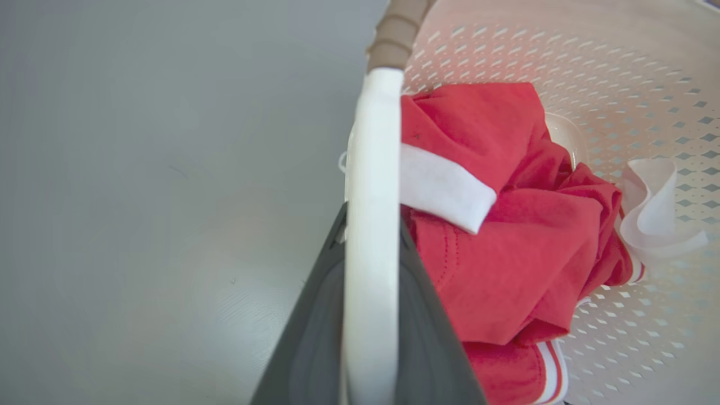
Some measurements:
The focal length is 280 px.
depth from camera for the surface at (563, 108)
Answer:
235 mm.
